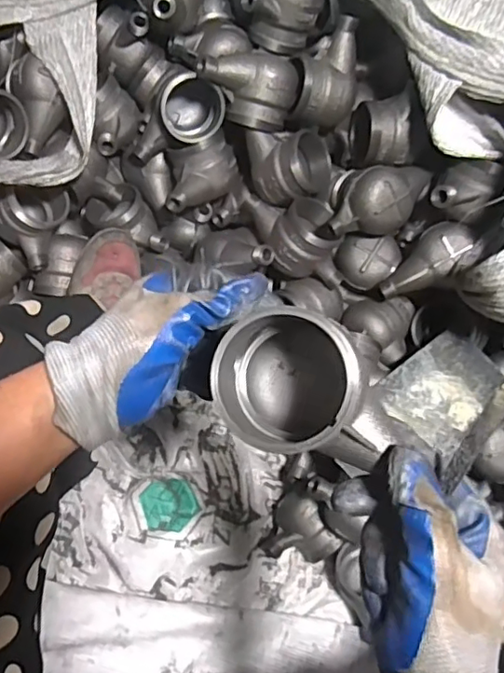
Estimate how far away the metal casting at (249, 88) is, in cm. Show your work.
Edge pixels: (198, 75), (300, 75)
Real span ~ 12.3 cm
Span in the image = 300 - 198 = 102 px
Focal length ~ 570 px
Distance from the camera = focal length * real span / span in the image = 570 * 12.3 / 102 = 68.7 cm
